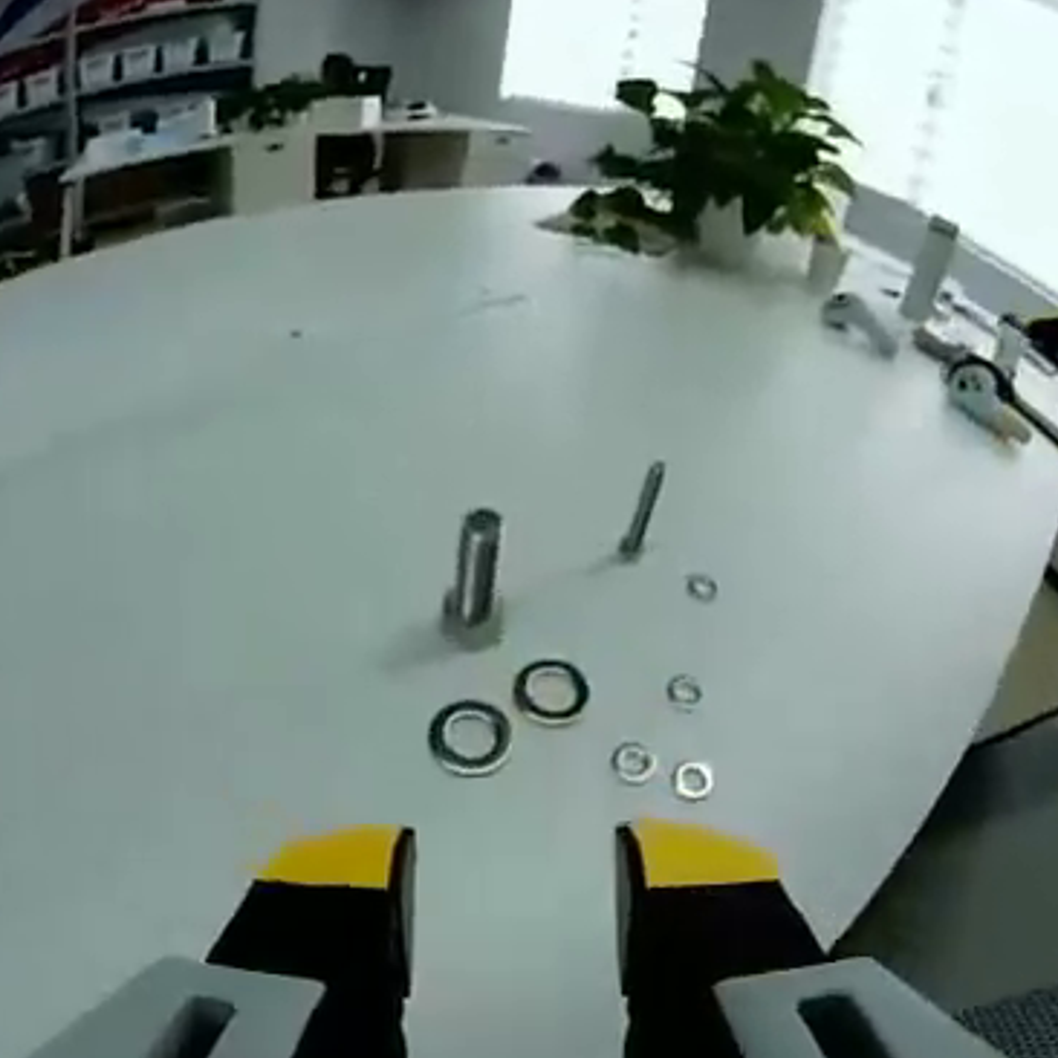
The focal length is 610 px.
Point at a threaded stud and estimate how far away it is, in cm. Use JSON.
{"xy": [475, 570], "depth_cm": 26.5}
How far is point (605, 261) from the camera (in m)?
0.792
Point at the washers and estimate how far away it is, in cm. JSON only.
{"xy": [469, 735], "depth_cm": 25.6}
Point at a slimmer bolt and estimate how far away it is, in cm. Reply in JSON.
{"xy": [646, 507], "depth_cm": 32.5}
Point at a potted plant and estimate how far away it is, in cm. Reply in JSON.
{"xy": [721, 143], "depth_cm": 71.8}
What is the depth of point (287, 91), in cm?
243.0
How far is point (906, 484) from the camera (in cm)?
46.0
